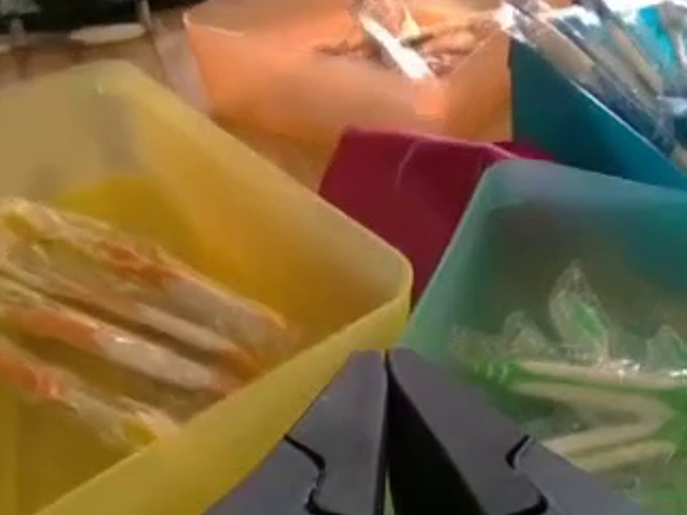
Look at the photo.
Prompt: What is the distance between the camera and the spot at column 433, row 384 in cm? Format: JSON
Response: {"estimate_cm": 9.0}

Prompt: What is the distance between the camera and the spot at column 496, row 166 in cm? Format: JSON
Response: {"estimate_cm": 28.4}

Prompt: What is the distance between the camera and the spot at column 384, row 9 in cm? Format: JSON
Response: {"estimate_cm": 55.0}

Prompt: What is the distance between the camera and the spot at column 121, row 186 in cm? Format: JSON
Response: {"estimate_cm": 40.5}

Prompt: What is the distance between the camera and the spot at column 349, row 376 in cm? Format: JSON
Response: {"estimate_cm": 9.3}

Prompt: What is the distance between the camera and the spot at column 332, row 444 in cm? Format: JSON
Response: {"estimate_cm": 7.2}

